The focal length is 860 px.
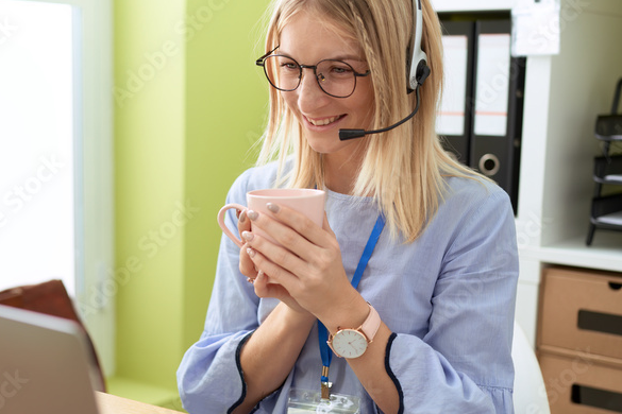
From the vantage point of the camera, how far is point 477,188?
4.17 ft

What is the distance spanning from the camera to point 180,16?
2264 millimetres

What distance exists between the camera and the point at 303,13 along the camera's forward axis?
1215 millimetres

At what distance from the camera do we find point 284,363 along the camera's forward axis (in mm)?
1228

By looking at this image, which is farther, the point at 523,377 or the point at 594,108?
the point at 594,108

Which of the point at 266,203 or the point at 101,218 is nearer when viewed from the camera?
the point at 266,203

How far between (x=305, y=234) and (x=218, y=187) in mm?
1424

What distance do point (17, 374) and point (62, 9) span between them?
1.84 m

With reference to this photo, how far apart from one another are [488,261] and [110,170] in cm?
147

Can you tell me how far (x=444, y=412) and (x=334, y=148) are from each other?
0.40 meters

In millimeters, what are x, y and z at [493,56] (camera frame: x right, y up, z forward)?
(390, 322, 1921)

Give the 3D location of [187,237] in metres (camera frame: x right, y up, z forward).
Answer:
(-0.34, -0.08, 2.35)

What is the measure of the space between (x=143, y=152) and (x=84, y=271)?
0.38m

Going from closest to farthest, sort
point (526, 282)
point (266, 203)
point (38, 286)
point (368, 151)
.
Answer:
1. point (266, 203)
2. point (368, 151)
3. point (38, 286)
4. point (526, 282)

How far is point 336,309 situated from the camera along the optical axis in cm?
110

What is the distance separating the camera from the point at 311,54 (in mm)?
1208

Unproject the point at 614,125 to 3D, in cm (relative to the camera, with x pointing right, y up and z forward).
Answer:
(64, 17, 191)

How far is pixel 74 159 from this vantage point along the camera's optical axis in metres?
2.35

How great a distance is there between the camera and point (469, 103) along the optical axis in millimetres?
1957

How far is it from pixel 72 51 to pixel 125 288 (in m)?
0.68

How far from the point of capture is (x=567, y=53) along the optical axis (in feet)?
6.20

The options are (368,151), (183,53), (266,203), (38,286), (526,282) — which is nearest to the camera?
(266,203)
